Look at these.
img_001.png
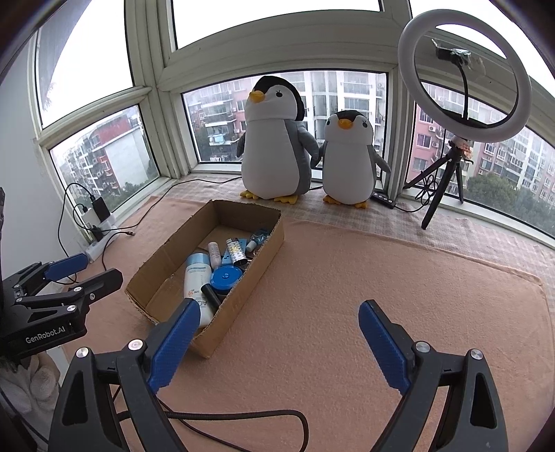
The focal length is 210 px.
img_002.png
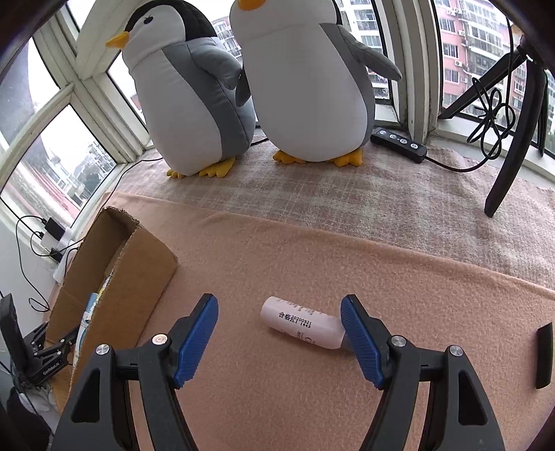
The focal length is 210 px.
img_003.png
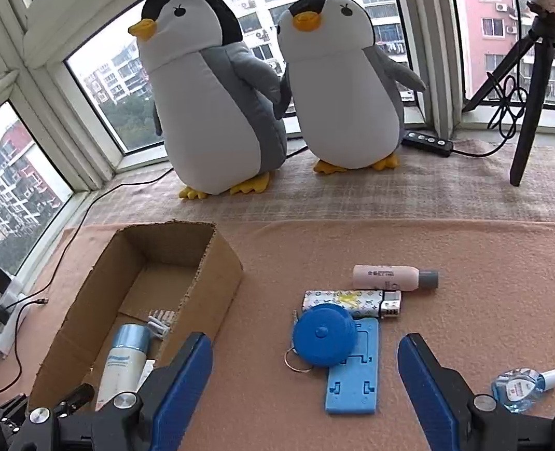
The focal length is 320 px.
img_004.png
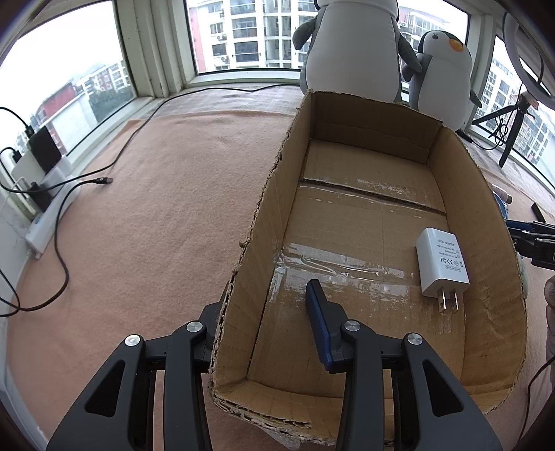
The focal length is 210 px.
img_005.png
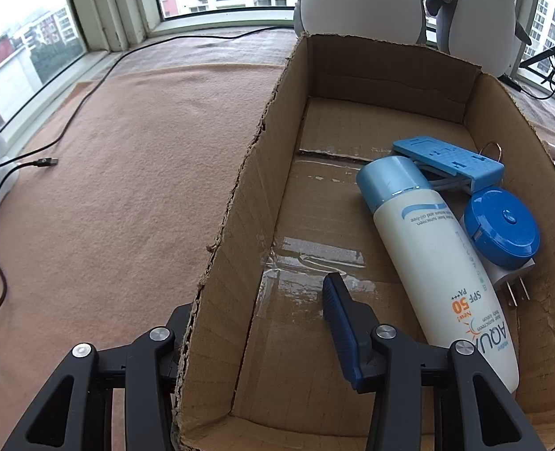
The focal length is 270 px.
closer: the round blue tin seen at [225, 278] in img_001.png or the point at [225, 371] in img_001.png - The point at [225, 371] in img_001.png
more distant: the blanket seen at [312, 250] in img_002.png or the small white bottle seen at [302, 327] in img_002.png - The blanket
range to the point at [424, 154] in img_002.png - 17.3 centimetres
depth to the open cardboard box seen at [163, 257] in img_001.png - 33.9 centimetres
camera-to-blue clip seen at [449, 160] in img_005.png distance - 13.3 centimetres
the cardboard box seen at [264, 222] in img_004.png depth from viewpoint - 10.3 centimetres
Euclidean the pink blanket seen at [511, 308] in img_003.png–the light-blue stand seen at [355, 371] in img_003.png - 13.5 centimetres
